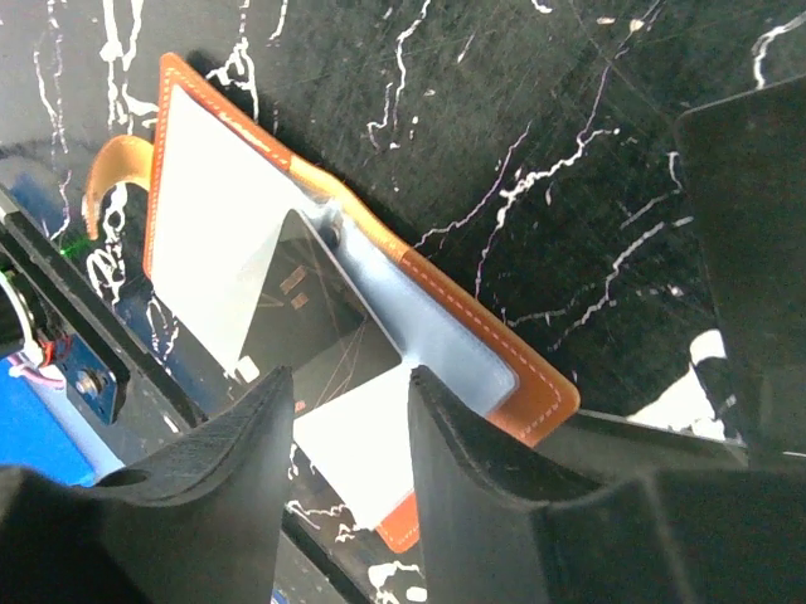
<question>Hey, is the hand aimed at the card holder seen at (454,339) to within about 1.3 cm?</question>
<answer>No.</answer>
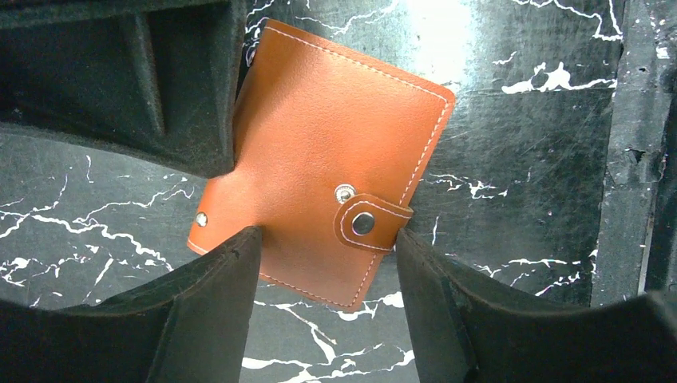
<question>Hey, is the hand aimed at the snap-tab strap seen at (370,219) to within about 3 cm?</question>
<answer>Yes.</answer>
